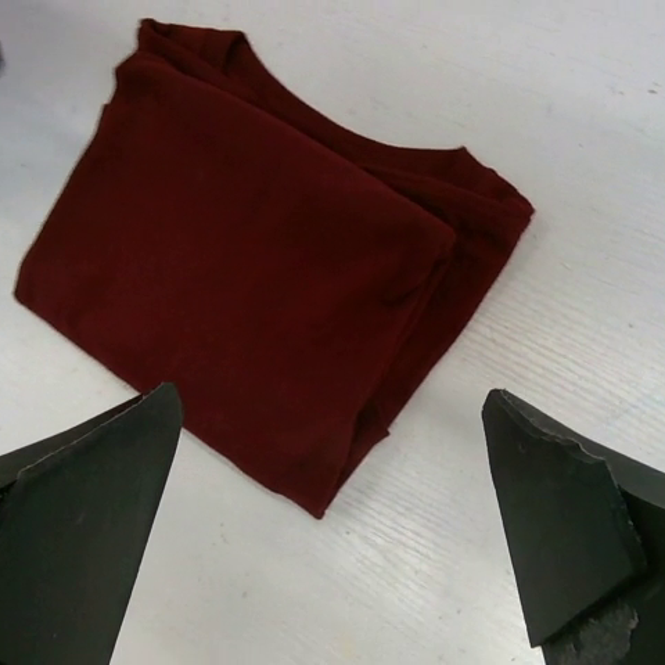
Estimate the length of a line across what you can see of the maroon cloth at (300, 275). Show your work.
Actual span ~ 24.3 cm
Opposite edges: (92, 142), (435, 362)
Apparent span = sqrt((435 - 92)**2 + (362 - 142)**2) = 407 px
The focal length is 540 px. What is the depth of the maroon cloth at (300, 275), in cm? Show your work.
Distance from the camera = focal length * actual span / apparent span = 540 * 24.3 / 407 = 32.2 cm
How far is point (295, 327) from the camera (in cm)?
28.5
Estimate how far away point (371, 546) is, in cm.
29.7
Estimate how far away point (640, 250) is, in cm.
27.8
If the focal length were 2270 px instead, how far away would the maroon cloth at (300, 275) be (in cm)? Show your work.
Distance from the camera = focal length * actual span / apparent span = 2270 * 24.3 / 407 = 135.5 cm
